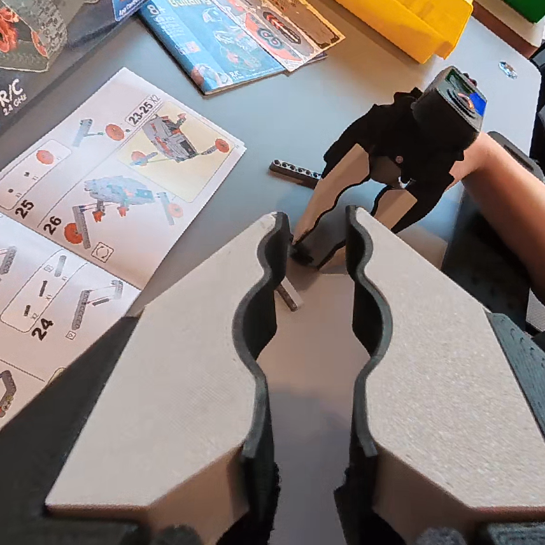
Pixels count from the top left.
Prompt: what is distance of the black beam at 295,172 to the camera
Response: ~48.2 centimeters

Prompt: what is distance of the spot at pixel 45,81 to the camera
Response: ~39.9 centimeters

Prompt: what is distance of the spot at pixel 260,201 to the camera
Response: ~45.8 centimeters

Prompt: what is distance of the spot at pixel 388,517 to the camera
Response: ~7.6 centimeters

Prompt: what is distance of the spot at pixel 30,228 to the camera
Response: ~36.8 centimeters

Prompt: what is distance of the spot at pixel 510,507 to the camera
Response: ~6.2 centimeters

